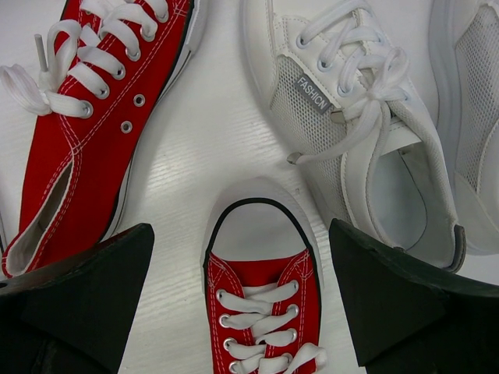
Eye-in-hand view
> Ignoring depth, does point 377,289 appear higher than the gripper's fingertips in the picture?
no
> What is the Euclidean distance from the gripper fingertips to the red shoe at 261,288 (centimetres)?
7.5
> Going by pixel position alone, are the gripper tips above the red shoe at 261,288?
yes
